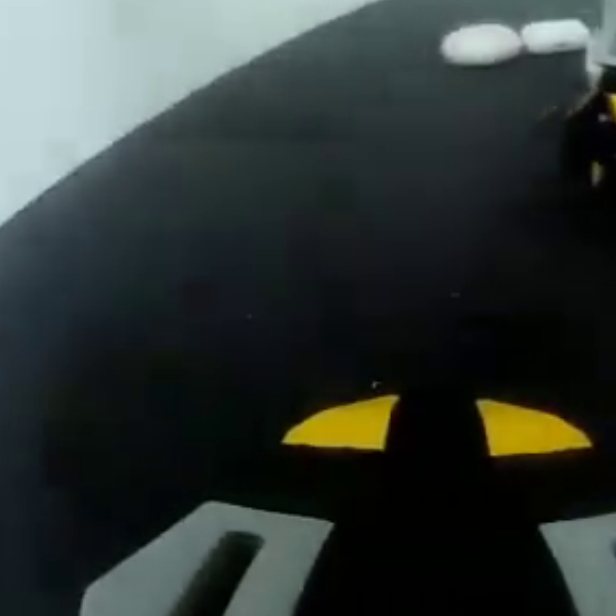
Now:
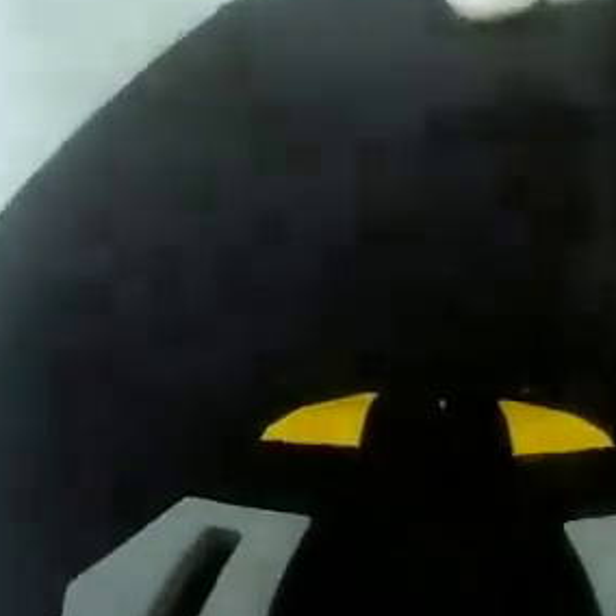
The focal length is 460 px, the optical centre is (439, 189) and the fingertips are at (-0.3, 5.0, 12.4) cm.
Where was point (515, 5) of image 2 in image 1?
[500, 53]
